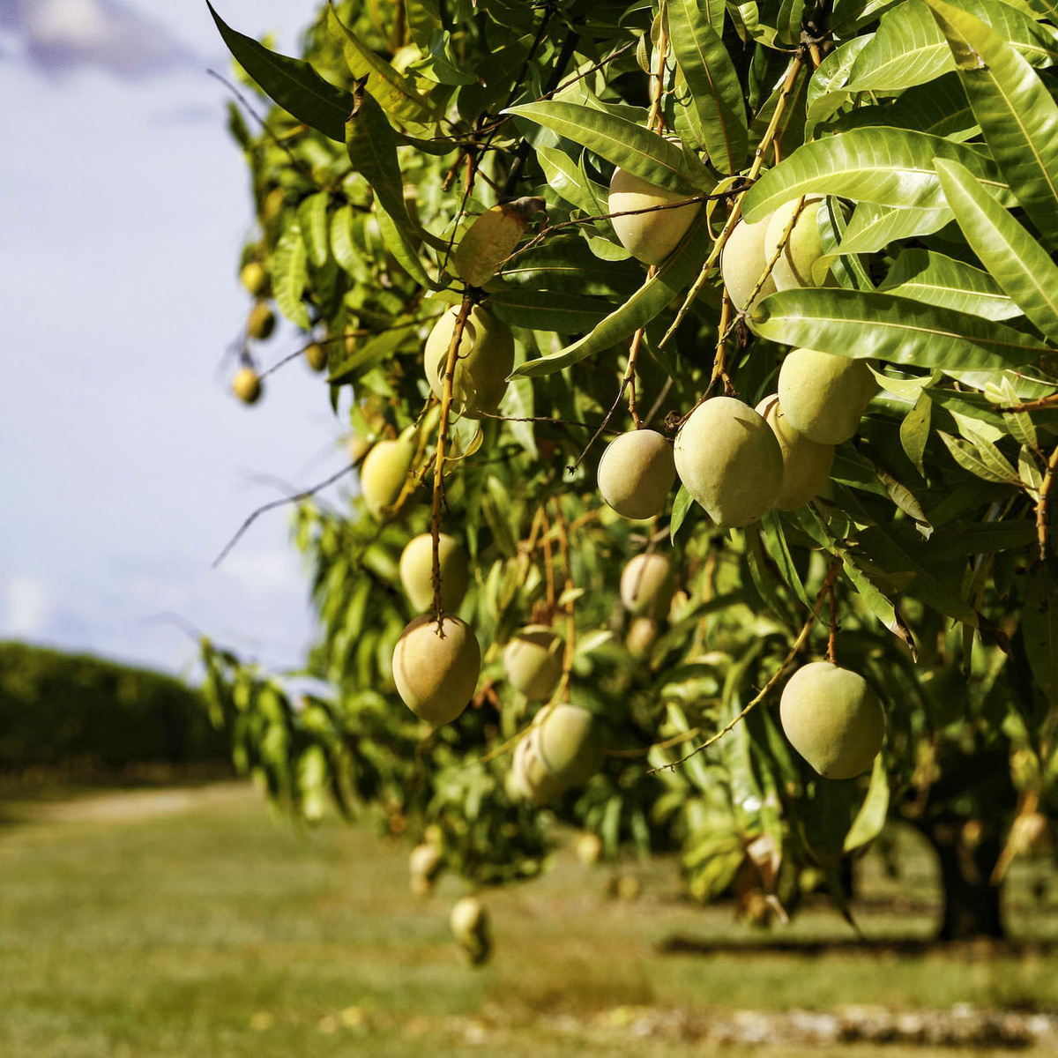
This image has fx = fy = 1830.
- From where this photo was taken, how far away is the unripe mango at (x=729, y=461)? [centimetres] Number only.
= 141
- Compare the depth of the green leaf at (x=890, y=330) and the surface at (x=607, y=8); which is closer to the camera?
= green leaf at (x=890, y=330)
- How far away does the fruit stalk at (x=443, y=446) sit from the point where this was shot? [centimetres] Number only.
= 149
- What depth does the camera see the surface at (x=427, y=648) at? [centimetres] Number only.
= 168
